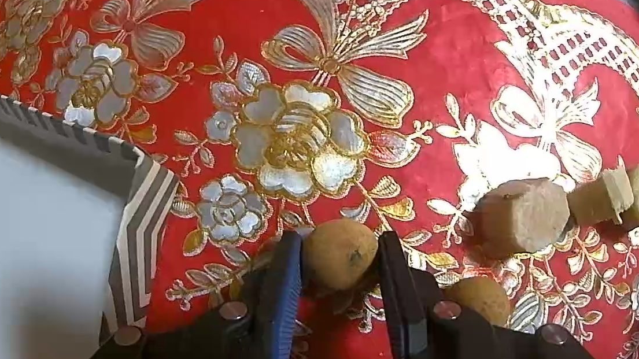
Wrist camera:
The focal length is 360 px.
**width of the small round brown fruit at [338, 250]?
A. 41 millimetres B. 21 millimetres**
B

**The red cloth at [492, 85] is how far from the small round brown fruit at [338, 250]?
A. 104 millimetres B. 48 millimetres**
A

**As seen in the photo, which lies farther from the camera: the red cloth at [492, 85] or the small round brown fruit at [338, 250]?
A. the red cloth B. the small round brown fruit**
A

